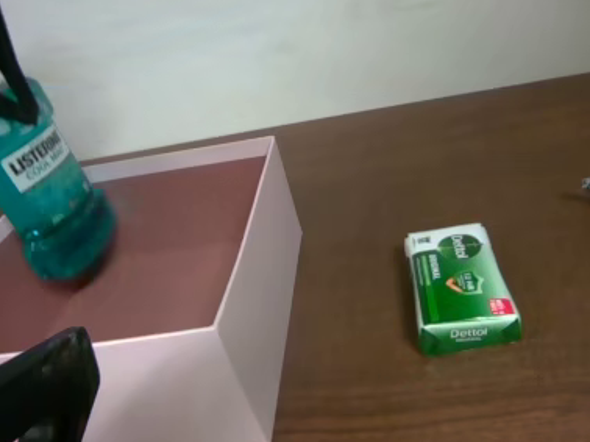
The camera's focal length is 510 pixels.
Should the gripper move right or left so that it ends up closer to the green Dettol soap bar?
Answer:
right
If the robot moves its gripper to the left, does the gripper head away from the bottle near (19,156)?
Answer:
no
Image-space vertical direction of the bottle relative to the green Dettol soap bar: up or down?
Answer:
up
